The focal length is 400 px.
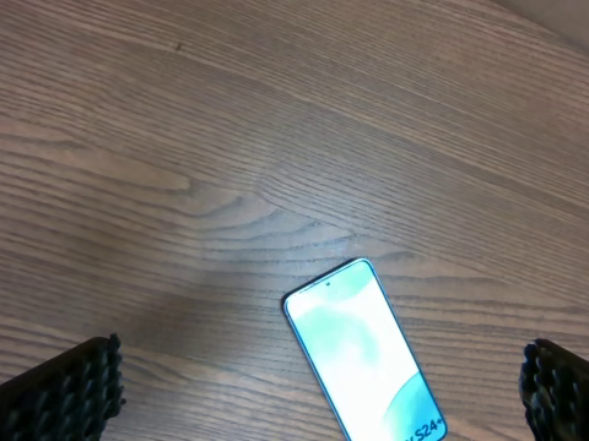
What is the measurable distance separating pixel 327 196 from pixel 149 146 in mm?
136

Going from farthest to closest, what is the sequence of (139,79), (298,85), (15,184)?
1. (298,85)
2. (139,79)
3. (15,184)

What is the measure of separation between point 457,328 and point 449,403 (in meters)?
0.060

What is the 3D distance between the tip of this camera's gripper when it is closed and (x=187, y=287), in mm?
205

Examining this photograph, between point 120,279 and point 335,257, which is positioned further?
point 335,257

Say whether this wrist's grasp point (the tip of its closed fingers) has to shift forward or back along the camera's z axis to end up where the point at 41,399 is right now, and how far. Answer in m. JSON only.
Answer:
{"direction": "back", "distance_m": 0.026}

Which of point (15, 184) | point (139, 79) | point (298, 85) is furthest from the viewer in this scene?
point (298, 85)

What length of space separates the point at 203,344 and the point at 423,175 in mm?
220

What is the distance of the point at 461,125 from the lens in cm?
34.6

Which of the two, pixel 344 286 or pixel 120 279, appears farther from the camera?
pixel 344 286

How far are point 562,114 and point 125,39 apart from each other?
0.390 meters

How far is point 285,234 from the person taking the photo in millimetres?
303

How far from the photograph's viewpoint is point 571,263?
0.357m

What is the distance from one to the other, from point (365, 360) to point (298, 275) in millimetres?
81

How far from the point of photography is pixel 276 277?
299 mm

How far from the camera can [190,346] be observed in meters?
0.281

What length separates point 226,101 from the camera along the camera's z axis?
0.304 meters

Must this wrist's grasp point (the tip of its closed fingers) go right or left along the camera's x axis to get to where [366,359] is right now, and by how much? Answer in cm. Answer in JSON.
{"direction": "right", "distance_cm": 5.2}

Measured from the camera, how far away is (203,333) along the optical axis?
0.931ft

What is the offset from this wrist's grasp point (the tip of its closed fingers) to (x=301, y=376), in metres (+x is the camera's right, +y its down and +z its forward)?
(0.003, 0.082, 0.200)

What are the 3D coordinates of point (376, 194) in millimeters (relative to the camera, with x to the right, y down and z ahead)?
(66, -21, 322)

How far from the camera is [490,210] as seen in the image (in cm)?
34.3

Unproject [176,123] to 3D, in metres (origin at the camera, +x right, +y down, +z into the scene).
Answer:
(-0.086, -0.071, 0.294)

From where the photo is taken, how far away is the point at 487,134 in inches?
13.81

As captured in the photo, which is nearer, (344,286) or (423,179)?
(344,286)

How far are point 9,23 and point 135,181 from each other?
13.6 cm

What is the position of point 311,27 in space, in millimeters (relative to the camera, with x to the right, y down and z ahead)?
(14, -158, 324)
